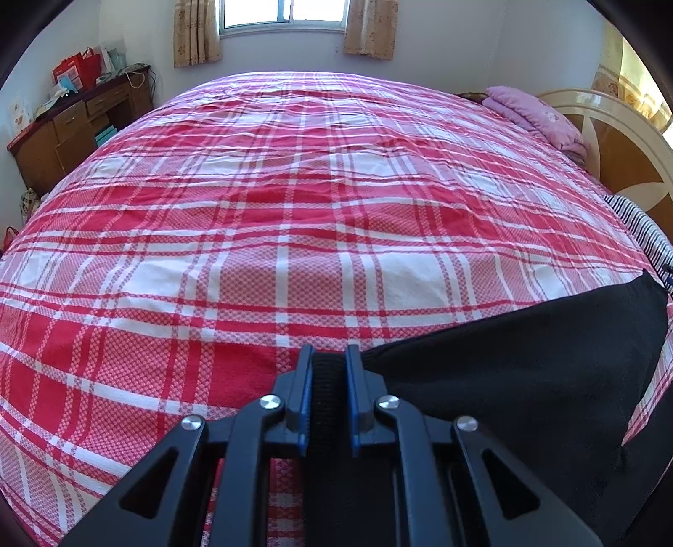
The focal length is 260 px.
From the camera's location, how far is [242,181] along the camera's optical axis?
20.9 cm

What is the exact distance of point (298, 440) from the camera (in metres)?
0.06

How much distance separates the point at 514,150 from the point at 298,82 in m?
0.62

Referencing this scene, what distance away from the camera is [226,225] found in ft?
0.56

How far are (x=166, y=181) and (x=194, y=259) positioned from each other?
5.19 inches

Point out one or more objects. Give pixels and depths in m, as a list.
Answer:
- plaid bedsheet (253, 210): 0.183 m
- pants (526, 362): 0.115 m

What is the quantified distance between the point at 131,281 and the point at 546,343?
0.895ft

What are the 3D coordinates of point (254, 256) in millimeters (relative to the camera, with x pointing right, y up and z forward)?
(-46, 19, 152)

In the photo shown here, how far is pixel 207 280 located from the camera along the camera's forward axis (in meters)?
0.14

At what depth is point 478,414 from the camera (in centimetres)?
9.6

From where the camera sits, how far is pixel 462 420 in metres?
0.06

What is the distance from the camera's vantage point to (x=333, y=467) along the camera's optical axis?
0.09 metres

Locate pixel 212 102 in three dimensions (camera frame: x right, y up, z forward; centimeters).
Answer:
(-24.6, 39.1, 39.9)

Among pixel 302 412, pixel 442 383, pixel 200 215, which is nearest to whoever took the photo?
pixel 302 412

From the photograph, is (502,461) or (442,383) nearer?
(502,461)

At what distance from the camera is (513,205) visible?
249mm

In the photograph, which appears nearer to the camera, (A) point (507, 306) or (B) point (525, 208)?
(A) point (507, 306)

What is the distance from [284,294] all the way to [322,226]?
0.207ft
